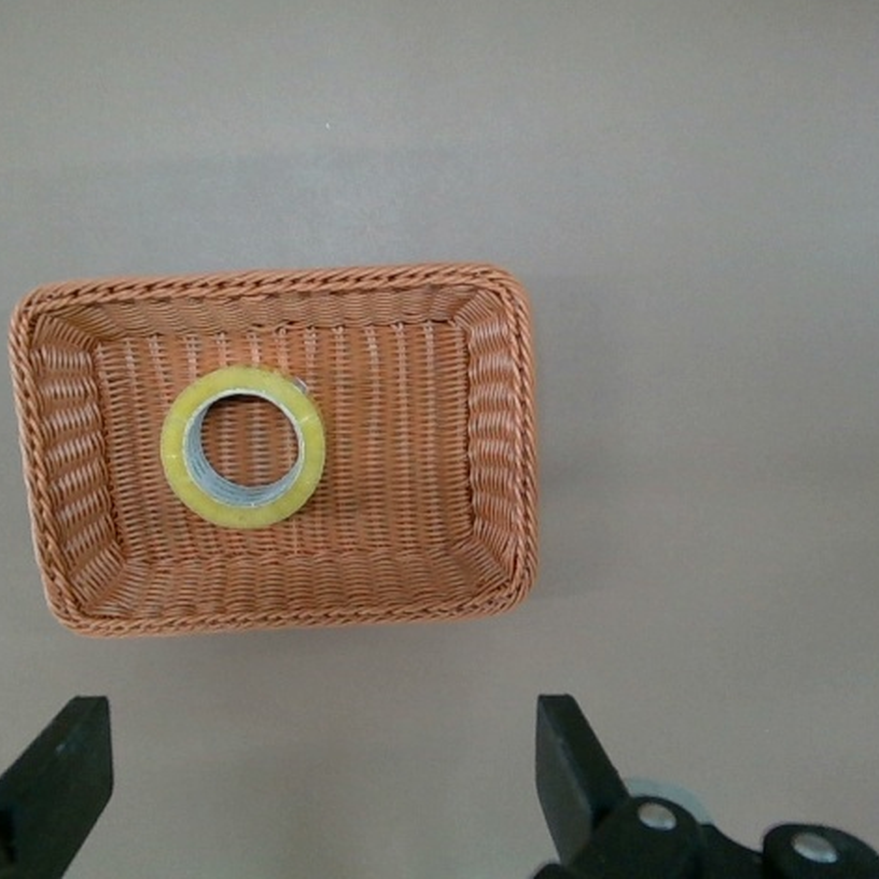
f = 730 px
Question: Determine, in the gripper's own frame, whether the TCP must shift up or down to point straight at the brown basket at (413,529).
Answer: Move down.

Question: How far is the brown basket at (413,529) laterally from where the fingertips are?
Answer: Best guess: 4.1 centimetres right.

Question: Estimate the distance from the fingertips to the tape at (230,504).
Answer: About 34.5 centimetres straight-line.

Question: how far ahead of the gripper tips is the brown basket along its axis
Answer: 38.1 centimetres from the fingertips.

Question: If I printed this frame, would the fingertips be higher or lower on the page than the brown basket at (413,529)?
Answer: The fingertips are lower in the frame.

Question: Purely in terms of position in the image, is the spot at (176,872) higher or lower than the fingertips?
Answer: In the image, the spot at (176,872) appears lower than the fingertips.

